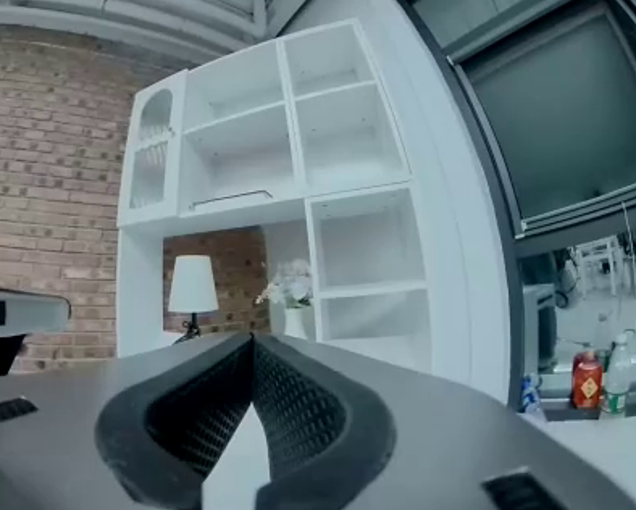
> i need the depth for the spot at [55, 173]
Looks like 66.6 cm.
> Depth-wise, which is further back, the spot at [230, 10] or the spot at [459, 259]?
The more distant is the spot at [230, 10].
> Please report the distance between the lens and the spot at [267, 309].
Looks like 144.5 cm.
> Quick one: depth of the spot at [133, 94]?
Around 93.5 cm.
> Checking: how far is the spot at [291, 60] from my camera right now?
78.2 cm or so.
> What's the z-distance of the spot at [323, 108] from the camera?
72.4 cm, roughly.
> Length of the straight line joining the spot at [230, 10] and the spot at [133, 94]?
My estimate is 97.4 cm.
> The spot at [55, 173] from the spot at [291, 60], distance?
~118.9 cm
